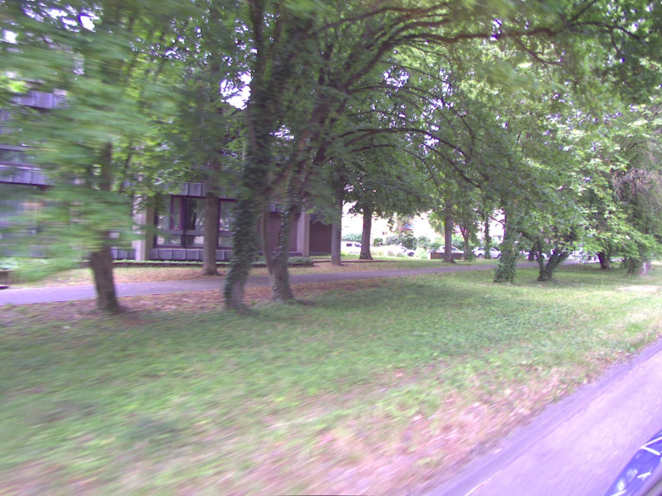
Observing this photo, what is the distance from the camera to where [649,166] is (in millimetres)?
15471

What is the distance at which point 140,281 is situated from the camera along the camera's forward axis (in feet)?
42.7

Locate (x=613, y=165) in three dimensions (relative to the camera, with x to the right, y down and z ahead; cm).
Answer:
(942, -266, 1382)

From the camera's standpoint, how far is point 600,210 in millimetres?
15269

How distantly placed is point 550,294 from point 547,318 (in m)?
4.32

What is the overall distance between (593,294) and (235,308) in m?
10.1

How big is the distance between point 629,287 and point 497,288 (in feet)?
14.3

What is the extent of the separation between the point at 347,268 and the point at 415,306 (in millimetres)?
10751

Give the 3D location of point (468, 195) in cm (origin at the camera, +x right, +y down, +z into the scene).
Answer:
(412, -153, 1241)

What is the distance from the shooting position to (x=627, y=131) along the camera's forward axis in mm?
13729

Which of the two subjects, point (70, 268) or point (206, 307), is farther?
point (206, 307)

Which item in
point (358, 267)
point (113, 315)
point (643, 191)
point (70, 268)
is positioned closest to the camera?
point (70, 268)

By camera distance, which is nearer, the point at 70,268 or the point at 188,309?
the point at 70,268

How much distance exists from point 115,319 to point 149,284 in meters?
4.44

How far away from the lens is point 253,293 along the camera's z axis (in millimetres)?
11398

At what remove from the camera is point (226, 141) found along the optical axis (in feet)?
16.7

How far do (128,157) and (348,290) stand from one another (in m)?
6.87

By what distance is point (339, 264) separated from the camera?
21974 millimetres

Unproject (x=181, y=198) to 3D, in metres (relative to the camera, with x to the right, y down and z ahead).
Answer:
(-7.24, -2.31, 19.79)

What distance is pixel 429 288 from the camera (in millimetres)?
13381

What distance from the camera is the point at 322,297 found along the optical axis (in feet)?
36.8

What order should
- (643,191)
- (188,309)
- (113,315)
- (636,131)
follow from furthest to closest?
(643,191) → (636,131) → (188,309) → (113,315)

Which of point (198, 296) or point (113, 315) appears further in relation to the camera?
point (198, 296)
